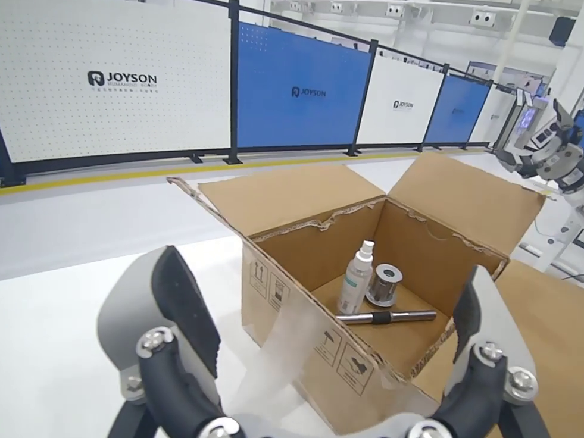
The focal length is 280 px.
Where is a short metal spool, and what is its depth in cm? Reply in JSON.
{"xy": [386, 285], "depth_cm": 47.7}
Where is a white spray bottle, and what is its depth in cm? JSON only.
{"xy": [355, 277], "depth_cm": 44.2}
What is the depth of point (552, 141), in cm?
49.4
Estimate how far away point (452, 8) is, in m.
6.364
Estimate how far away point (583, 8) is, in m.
4.811
